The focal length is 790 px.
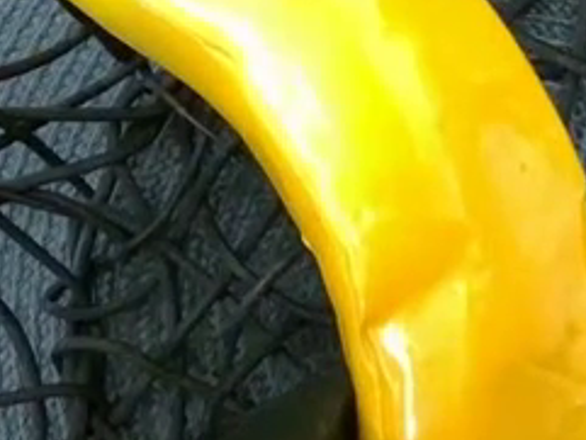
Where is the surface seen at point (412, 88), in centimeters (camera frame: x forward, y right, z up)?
(8.3, 1.3, 1.4)

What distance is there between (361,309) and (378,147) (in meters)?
0.017

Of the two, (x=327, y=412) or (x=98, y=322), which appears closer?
(x=327, y=412)

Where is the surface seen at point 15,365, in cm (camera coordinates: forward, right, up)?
(19.1, -6.3, -3.4)

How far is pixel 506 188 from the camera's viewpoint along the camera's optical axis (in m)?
0.081

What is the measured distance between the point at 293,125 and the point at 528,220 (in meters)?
0.028

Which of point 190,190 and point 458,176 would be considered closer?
point 458,176

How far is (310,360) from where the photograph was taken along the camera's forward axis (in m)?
0.182

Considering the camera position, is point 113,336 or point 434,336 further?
point 113,336

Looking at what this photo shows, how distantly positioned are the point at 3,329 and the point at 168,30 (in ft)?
0.387

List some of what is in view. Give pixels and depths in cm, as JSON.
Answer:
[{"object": "yellow banana", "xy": [351, 178], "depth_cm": 8.4}]

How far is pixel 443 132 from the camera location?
0.082m

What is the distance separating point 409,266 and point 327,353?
0.104m

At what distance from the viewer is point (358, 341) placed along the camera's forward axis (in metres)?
0.084

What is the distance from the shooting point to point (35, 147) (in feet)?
0.627

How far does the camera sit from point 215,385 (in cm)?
18.4

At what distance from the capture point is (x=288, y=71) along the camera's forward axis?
0.289 ft

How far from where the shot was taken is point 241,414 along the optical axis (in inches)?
7.23
